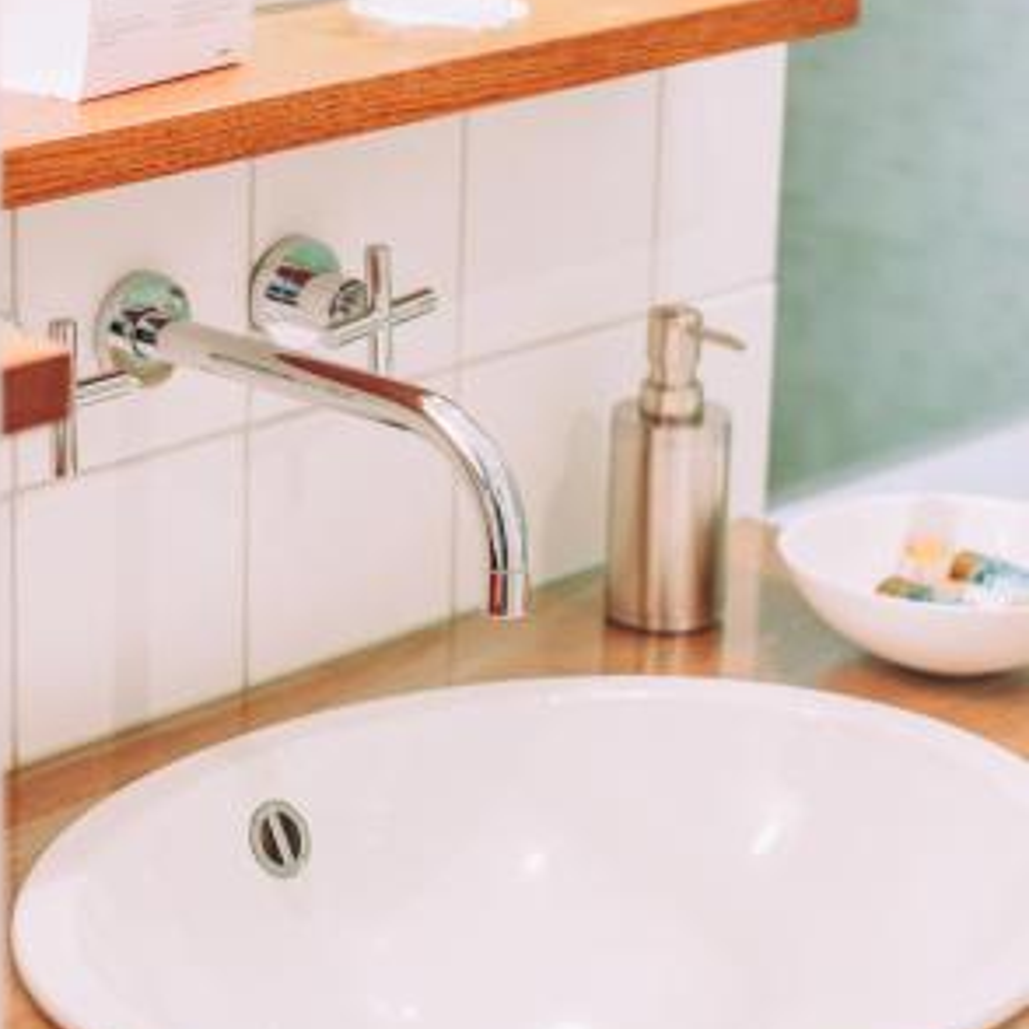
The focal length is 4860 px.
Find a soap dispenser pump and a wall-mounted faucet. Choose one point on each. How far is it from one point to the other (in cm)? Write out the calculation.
Soap dispenser pump: pixel (670, 484), depth ~ 247.2 cm
Wall-mounted faucet: pixel (306, 376), depth ~ 216.2 cm
Offset in the image plane ~ 18.4 cm
Depth offset = 247.2 - 216.2 = 31.0 cm
Distance = sqrt(offset in the image plane**2 + depth offset**2) = sqrt(18.4**2 + 31.0**2) = 36.0 cm
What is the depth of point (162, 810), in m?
2.219
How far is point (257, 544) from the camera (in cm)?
239.4
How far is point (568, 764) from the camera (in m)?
2.350
